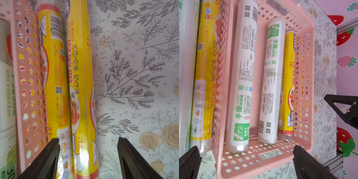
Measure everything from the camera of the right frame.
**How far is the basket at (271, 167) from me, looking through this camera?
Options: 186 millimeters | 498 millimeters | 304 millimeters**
186 millimeters

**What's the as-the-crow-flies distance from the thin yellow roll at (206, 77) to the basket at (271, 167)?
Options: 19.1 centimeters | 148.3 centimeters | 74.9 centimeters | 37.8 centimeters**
19.1 centimeters

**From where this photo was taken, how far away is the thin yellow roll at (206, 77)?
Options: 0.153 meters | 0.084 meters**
0.153 meters

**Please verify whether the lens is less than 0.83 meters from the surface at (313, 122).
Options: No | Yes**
Yes

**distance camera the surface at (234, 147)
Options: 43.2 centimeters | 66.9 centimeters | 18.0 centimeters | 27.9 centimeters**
18.0 centimeters

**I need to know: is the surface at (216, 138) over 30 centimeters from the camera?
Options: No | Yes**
No

